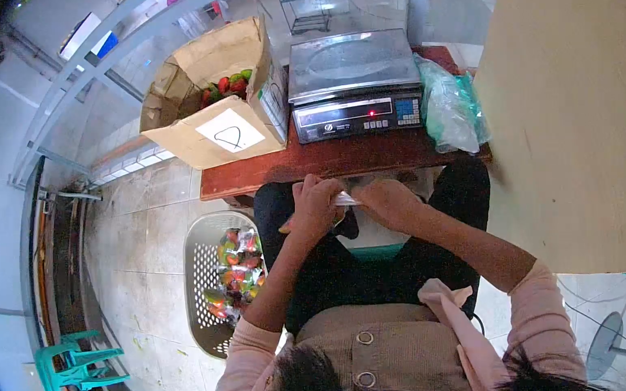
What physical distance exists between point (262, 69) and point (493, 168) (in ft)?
2.028

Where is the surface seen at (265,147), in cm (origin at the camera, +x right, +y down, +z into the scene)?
(-12.9, -13.0, 66.0)

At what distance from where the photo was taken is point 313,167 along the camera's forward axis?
66.8cm

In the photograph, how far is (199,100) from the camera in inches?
30.99

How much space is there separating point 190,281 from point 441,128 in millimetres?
875

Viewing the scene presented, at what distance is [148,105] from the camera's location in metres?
0.568

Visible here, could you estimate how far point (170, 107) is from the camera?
0.668 metres

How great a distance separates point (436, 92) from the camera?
1.815 feet

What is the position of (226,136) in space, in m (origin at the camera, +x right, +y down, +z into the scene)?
(-0.212, -0.144, 0.568)

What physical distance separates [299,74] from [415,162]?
0.389 meters

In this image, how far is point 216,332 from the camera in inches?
28.99

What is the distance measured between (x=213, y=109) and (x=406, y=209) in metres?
0.421

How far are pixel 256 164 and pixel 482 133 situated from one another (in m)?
0.651

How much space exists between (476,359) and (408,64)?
0.650 m

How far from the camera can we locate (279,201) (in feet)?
1.989

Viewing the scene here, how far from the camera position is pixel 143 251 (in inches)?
50.63

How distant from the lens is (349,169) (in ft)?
2.116

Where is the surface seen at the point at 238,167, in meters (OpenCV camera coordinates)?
(-0.229, -0.086, 0.739)
